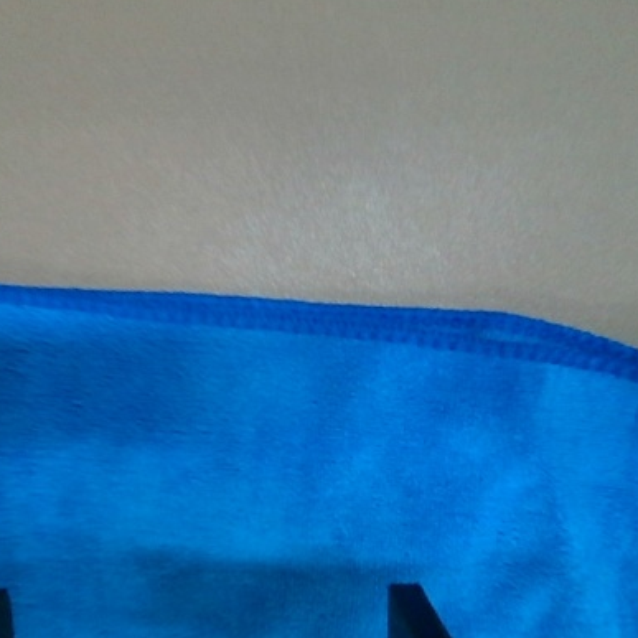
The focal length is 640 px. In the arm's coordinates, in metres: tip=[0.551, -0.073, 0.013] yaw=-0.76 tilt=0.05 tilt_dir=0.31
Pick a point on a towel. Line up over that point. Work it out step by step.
Towel: at (197, 483)
Going straight down, the gripper lands at: (202, 575)
Offset right in the image: about -0.001 m
Offset up in the image: about 0.027 m
Image right, in the arm's axes = (cos(yaw), sin(yaw)) = (cos(-0.76), sin(-0.76)) = (0.725, -0.689)
Image up, in the arm's axes = (-sin(yaw), cos(yaw)) = (0.689, 0.725)
Move = offset right * image right + offset up * image up = -0.001 * (0.725, -0.689) + 0.027 * (0.689, 0.725) = (0.018, 0.020) m
New position = tip + move = (0.551, -0.073) + (0.018, 0.020) = (0.569, -0.053) m
Length of the move = sqrt(0.018^2 + 0.020^2) = 0.027 m
Already lined up (within 0.02 m)? 0.027 >= 0.02, so no
